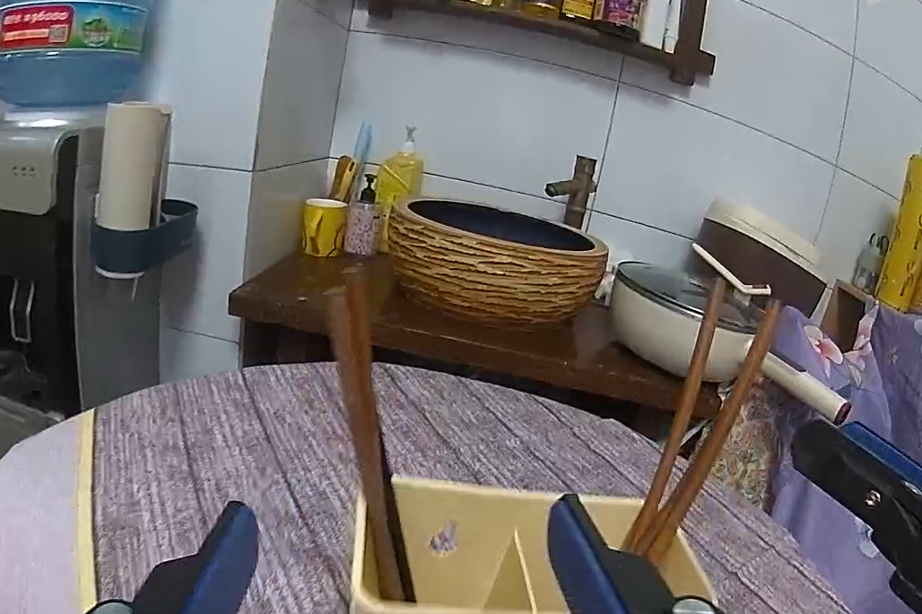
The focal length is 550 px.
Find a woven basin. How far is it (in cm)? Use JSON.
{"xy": [500, 255], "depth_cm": 75.8}
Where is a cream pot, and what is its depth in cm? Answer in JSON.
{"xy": [679, 318], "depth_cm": 72.3}
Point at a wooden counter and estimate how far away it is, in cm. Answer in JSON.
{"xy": [491, 336], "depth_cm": 80.9}
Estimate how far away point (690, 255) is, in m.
1.104
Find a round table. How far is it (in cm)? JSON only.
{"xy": [239, 479], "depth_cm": 42.7}
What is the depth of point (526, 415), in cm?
60.9
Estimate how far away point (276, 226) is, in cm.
95.3
